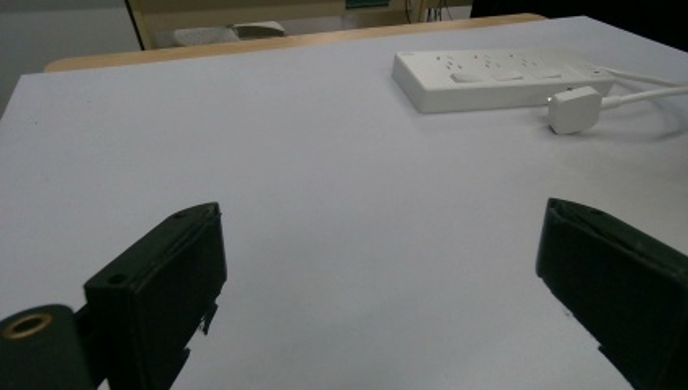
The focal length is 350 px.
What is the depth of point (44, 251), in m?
0.198
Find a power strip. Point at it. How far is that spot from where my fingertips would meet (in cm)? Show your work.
Where the fingertips would meet: pixel (374, 218), depth ≈ 11.4 cm
Power strip: pixel (456, 80), depth ≈ 33.0 cm
Ahead = object depth − fingertip depth = 33.0 − 11.4 = 21.6 cm
Right of the fingertips ≈ 9.6 cm
Down from the fingertips ≈ -11.5 cm
Distance = √(ahead² + right² + down²) = √(21.6² + 9.6² + (-11.5)²) = 26.3 cm
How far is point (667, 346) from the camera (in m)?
0.062
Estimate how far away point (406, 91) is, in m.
0.354
